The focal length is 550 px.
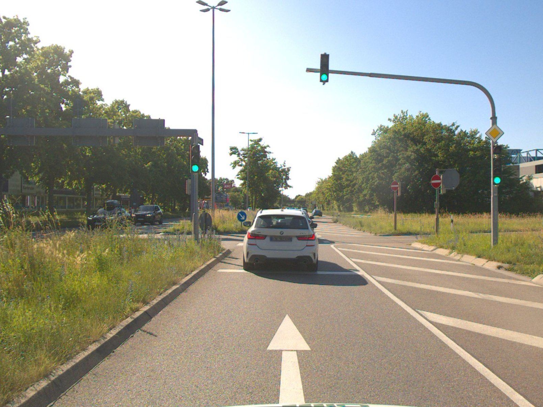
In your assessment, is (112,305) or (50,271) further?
(50,271)

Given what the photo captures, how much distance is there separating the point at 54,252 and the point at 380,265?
27.6 ft

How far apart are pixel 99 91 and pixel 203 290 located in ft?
197

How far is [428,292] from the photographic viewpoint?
10.2 metres

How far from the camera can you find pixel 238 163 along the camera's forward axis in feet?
250

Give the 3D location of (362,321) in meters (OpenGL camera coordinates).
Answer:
(1.24, -1.53, -7.38)

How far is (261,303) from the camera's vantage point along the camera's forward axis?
8719 millimetres

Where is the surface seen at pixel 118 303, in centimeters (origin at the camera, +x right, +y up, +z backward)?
(-195, -122, -711)

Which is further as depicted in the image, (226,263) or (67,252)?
(226,263)

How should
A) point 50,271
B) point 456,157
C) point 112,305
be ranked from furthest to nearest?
point 456,157, point 50,271, point 112,305

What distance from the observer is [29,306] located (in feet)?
21.4

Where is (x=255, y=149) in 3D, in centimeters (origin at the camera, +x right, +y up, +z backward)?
(-218, 716, -7584)

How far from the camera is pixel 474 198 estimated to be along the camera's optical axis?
70735 mm

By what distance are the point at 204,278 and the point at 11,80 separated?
41026 millimetres

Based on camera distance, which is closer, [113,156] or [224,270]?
[224,270]

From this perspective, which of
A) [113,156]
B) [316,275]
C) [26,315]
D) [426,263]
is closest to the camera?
[26,315]

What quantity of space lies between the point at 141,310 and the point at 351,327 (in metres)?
2.84

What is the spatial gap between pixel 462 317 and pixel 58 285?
5.61m

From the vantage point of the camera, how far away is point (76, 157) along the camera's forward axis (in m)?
54.9

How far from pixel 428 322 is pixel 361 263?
8137 mm

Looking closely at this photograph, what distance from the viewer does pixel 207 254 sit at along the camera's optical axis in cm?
1504

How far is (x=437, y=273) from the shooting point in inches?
520

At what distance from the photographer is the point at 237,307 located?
328 inches
